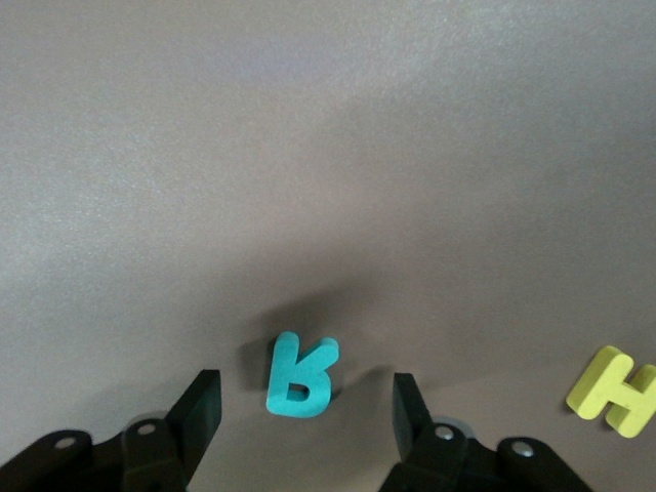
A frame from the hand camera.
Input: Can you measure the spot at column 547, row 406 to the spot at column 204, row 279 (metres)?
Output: approx. 0.154 m
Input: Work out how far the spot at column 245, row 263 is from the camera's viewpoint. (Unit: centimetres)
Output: approx. 15.4 cm
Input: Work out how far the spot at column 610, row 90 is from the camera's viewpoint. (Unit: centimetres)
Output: approx. 14.0 cm
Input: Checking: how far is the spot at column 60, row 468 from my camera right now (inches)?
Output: approx. 3.7 in
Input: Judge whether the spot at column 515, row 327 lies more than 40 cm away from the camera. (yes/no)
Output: no
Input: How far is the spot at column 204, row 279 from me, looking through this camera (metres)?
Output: approx. 0.155 m
